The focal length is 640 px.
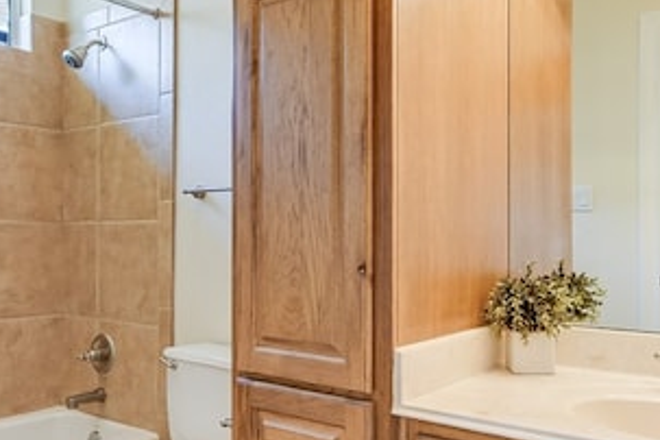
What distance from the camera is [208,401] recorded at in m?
2.19

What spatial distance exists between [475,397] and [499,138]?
0.69m

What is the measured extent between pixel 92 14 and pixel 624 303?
2459 millimetres

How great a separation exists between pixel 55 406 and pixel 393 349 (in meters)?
2.20

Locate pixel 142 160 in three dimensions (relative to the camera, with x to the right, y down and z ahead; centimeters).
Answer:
(-75, -24, 267)

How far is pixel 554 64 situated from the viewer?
66.5 inches

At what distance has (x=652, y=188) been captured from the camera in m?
1.58

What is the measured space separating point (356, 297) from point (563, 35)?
942 mm

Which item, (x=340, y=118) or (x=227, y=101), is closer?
(x=340, y=118)

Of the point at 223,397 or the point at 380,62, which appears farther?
the point at 223,397

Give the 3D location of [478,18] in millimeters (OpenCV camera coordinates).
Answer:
(376, -504, 1585)

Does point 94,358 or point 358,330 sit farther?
point 94,358

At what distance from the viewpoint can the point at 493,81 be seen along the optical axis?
5.36 ft

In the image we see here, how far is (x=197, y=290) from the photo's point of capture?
96.9 inches

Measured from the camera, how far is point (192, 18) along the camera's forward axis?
2474 millimetres

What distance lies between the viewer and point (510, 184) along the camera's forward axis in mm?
1675

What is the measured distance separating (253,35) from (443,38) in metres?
0.44

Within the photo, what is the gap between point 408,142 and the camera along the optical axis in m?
1.34

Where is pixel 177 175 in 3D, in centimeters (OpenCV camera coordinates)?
(-58, -17, 253)

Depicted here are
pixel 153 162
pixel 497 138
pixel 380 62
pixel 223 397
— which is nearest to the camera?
pixel 380 62

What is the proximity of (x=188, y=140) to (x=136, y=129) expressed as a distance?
33 centimetres

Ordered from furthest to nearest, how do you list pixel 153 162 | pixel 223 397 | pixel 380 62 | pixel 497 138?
1. pixel 153 162
2. pixel 223 397
3. pixel 497 138
4. pixel 380 62

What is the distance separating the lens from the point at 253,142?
1.53 metres
